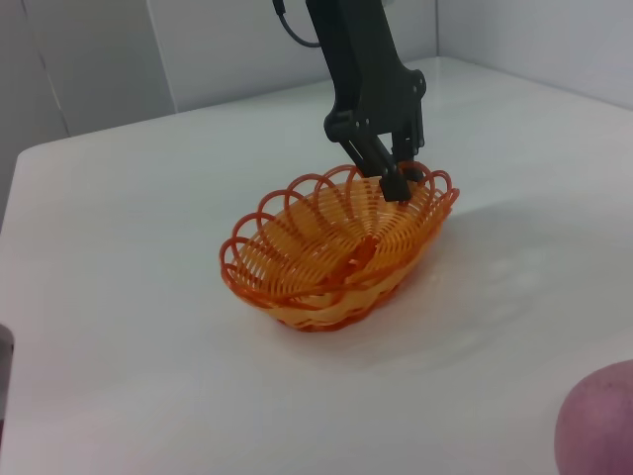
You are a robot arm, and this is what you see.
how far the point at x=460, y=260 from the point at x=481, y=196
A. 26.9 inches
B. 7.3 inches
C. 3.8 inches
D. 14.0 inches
C
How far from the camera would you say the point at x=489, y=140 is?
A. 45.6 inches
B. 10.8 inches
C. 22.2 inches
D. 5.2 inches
C
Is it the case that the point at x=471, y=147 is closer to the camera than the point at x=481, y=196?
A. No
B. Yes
A
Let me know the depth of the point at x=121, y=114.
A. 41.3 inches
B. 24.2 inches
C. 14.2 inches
A
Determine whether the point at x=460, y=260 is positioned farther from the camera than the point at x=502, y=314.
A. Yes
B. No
A
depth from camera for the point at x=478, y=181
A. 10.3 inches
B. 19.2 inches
B
